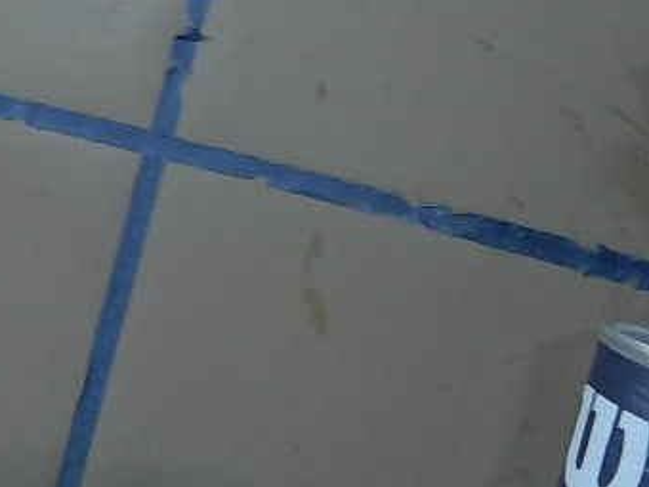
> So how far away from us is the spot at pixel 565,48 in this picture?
Estimated at 312 mm.
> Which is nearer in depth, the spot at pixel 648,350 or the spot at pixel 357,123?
The spot at pixel 648,350 is nearer.
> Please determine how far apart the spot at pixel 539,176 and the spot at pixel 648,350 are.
It's about 88 mm.
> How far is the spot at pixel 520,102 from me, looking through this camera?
Around 317 mm.
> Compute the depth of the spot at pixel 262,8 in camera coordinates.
Its depth is about 341 mm.
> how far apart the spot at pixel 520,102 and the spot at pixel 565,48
Roughly 25 mm in a straight line.
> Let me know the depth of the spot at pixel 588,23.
About 310 mm.
